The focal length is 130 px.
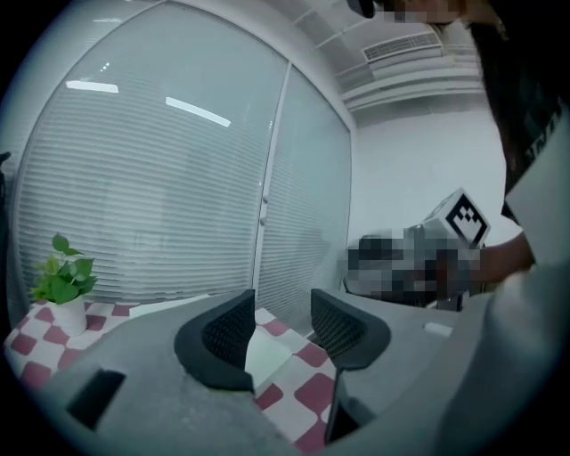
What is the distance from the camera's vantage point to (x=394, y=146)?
124.0cm

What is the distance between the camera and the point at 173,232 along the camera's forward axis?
15.49 inches

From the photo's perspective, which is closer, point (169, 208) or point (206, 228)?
point (169, 208)

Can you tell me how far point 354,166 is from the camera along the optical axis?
1463 millimetres

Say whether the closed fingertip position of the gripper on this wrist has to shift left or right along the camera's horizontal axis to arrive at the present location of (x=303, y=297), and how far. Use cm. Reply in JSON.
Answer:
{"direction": "right", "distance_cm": 12.4}

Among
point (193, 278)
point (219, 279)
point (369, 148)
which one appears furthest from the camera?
point (369, 148)

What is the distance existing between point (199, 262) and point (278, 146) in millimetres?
697

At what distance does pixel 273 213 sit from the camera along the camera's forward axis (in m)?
0.698

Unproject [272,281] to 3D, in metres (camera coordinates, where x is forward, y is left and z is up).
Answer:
(0.711, 0.074, -0.312)

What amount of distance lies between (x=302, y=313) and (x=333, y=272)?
50.6 cm

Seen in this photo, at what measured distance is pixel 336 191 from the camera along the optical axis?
117.9 centimetres

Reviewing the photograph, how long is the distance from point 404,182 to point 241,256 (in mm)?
1721

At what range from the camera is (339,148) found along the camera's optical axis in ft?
4.033

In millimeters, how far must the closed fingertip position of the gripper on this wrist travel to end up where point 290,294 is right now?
817

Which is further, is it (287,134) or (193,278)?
(287,134)

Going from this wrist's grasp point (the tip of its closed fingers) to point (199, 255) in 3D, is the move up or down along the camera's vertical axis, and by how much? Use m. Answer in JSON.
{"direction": "down", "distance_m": 0.060}

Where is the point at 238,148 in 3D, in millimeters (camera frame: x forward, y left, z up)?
(541, 213, 352)

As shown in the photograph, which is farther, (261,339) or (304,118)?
(304,118)

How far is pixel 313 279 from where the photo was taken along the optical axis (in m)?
1.002

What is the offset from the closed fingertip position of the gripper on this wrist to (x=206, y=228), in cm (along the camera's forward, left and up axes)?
(36.8, 31.6, 4.3)

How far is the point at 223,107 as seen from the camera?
461mm

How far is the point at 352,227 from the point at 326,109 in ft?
4.190

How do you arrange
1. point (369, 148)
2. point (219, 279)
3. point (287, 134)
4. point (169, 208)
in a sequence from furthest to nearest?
point (369, 148) > point (287, 134) > point (219, 279) > point (169, 208)

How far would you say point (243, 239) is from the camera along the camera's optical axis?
0.595 metres

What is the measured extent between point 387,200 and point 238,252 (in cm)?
153.7

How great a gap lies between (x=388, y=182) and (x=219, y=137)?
5.398 feet

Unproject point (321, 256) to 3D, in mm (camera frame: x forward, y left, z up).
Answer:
(1050, -287, -244)
